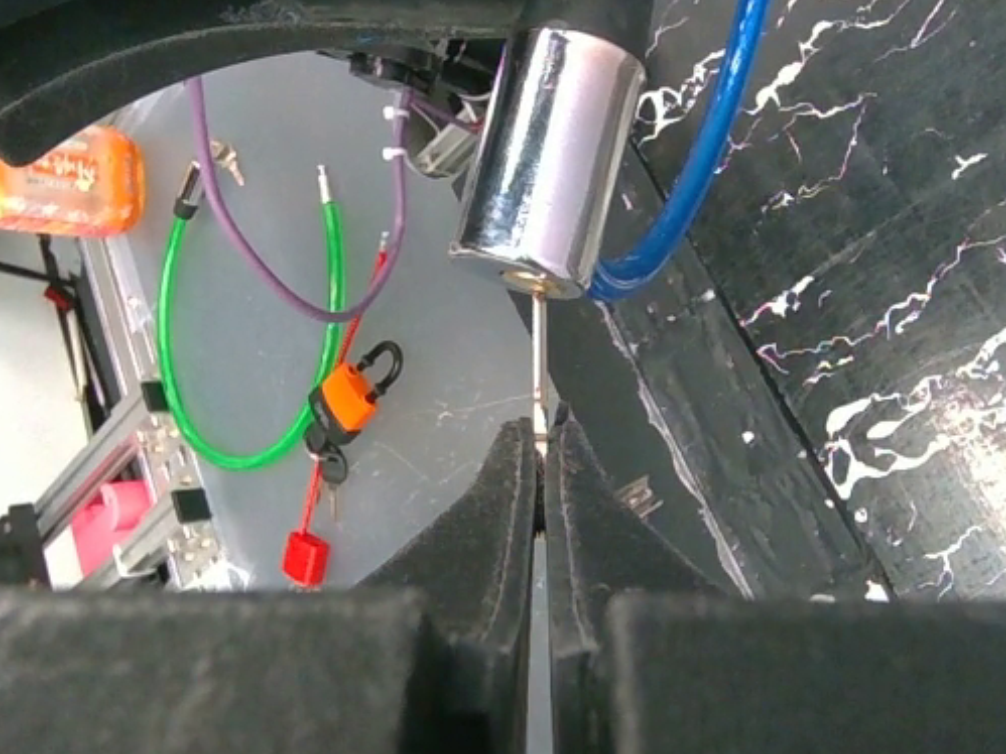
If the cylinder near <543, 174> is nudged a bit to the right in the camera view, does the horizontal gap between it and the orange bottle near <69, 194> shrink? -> No
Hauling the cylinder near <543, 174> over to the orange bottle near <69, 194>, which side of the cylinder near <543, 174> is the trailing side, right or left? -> Right
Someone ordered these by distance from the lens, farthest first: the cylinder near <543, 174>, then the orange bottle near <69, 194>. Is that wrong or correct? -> Wrong
